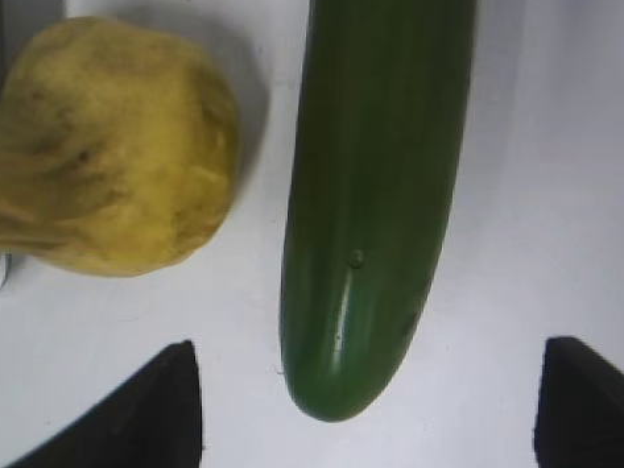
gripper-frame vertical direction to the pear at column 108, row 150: Up.
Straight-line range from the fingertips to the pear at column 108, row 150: 8.8 centimeters.
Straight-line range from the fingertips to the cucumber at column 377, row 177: 7.0 centimeters.
